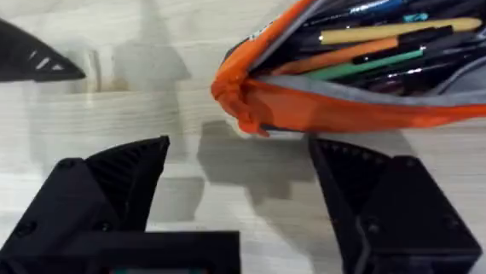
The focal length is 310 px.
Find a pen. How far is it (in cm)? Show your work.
Position in the image: (369, 33)
Opposite edges: (319, 38), (482, 22)
Size in the image = √((482 - 319)² + (38 - 22)²) = 164 px
Physical size ≈ 11.2 cm
Depth = focal length × physical size / size in the image = 310 × 11.2 / 164 = 21.2 cm
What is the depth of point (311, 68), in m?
0.24
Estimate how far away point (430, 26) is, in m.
0.22
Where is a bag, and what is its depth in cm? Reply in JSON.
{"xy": [287, 102], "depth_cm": 20.1}
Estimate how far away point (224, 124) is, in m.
0.30
